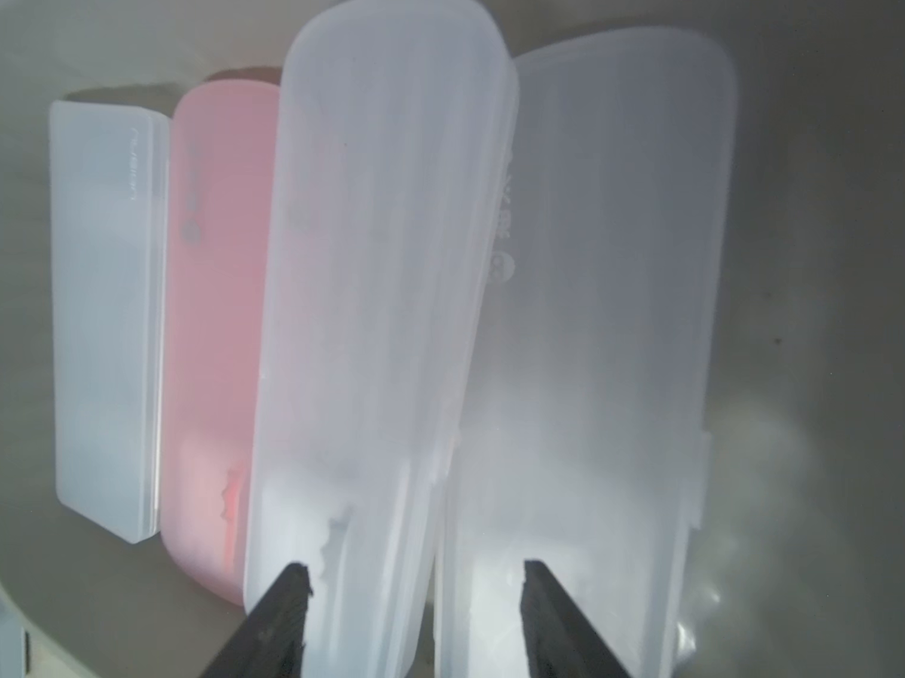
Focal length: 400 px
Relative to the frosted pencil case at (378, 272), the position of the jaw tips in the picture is lower.
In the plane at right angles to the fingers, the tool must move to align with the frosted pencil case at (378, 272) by 14 mm left and 47 mm up.
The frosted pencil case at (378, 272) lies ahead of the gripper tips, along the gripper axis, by 66 mm.
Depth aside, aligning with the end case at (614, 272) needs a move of 56 mm right and 52 mm up.
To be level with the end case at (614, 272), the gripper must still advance 50 mm.
